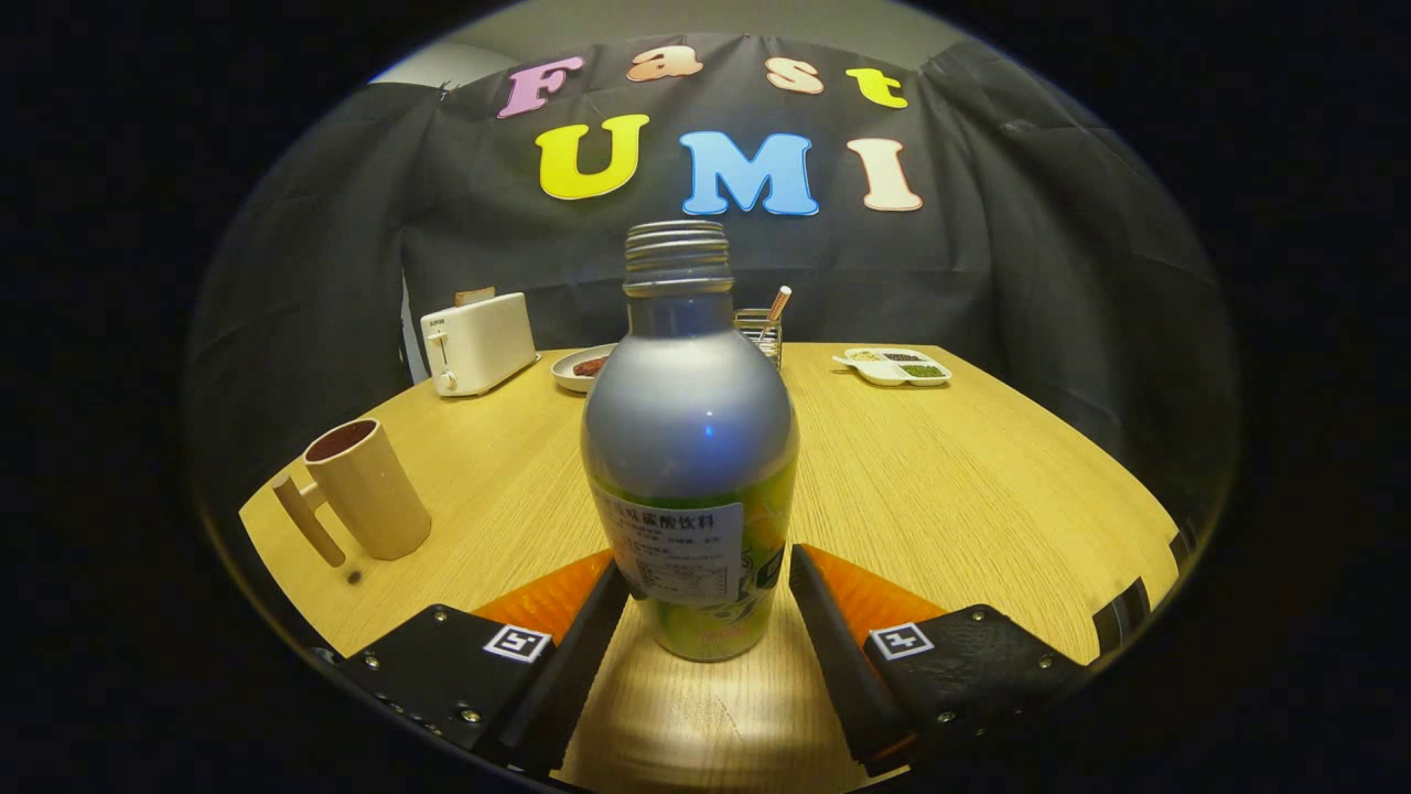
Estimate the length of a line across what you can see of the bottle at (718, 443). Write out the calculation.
Real size ≈ 5.8 cm
Opposite edges: (582, 428), (797, 452)
Apparent size = √((797 − 582)² + (452 − 428)²) = 216 px
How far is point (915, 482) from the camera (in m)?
0.248
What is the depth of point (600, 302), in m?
0.822
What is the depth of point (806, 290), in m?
0.763
